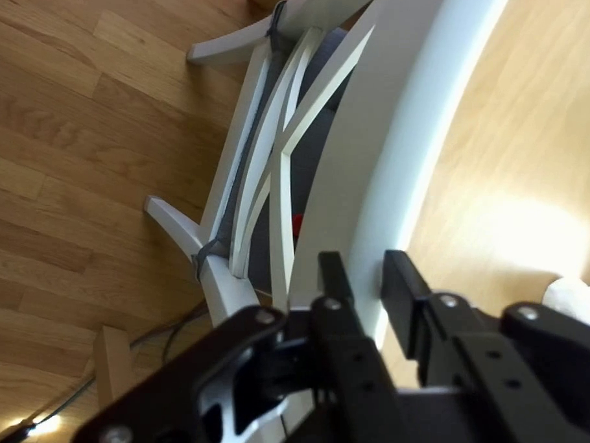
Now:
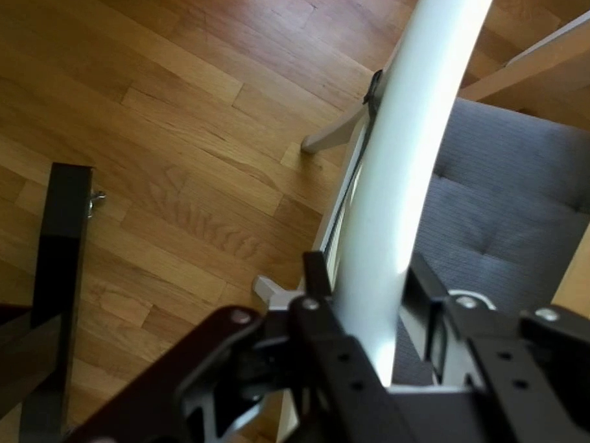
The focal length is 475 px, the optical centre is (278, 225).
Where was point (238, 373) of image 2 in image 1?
on the gripper
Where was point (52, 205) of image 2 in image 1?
out of view
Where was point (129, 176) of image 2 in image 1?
out of view
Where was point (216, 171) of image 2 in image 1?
[12, 44]
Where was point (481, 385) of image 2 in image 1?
on the gripper
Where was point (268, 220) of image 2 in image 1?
[86, 102]
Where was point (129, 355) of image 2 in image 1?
out of view
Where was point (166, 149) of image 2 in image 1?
out of view
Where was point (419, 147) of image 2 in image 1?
moved
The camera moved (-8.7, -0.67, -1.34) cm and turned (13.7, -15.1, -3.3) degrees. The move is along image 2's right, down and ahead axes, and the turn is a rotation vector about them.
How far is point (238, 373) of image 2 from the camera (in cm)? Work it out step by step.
Match in image 1: it moves with the camera, so can't triangulate
Depth by eye ≈ 11.6 cm
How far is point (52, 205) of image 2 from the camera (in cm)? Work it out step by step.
Match in image 1: out of view, so can't triangulate
Depth by eye ≈ 86.9 cm
